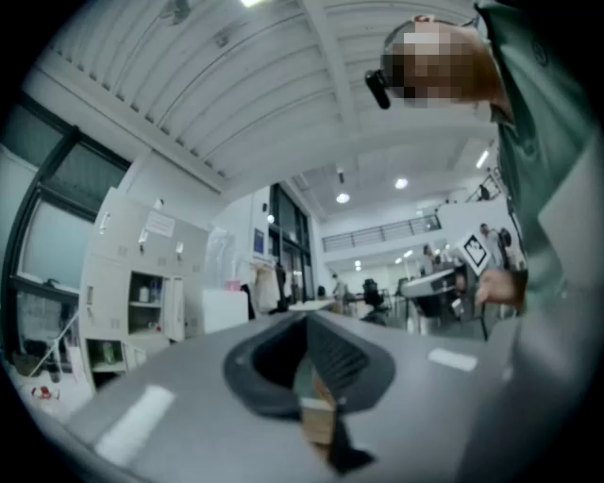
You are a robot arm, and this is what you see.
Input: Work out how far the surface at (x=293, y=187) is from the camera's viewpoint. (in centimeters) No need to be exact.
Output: Estimated at 511 centimeters.
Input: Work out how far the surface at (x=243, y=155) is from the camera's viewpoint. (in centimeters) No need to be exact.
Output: Estimated at 160 centimeters.
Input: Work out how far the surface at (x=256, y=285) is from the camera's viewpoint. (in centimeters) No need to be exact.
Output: Estimated at 221 centimeters.
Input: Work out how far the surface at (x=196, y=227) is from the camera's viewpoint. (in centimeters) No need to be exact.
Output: Estimated at 109 centimeters.
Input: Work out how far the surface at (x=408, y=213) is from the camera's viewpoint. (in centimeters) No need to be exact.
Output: Estimated at 606 centimeters.
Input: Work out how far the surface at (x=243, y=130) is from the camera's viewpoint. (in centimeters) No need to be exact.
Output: Estimated at 127 centimeters.
